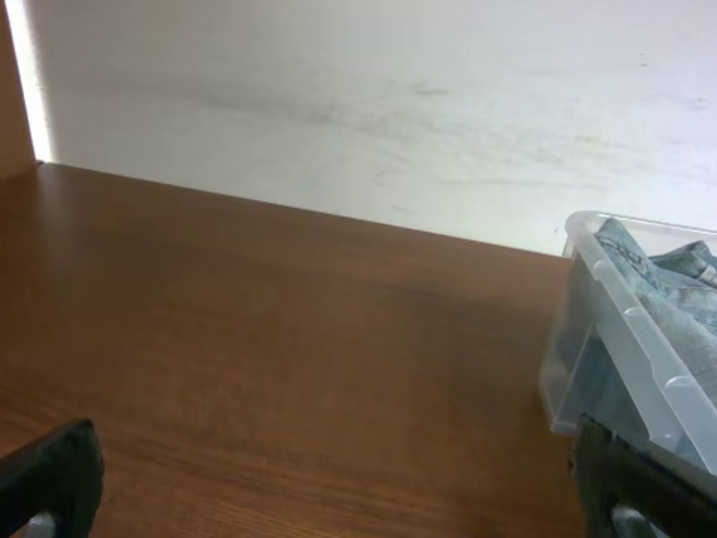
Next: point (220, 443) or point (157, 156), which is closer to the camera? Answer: Point (220, 443)
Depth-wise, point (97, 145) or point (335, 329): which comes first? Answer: Point (335, 329)
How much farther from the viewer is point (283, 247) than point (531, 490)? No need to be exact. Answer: 244 mm
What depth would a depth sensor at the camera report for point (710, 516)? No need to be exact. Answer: 63 mm
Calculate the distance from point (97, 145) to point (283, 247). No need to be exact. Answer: 336 mm
